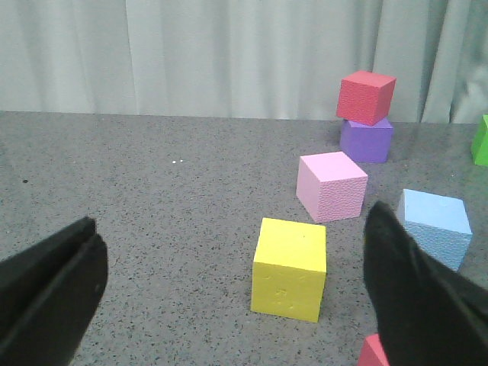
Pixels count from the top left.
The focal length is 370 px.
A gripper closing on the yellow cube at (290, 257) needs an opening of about 5.8 cm.
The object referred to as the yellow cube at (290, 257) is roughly 8.3 cm long.
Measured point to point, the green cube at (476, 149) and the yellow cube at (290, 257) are 44.2 cm apart.
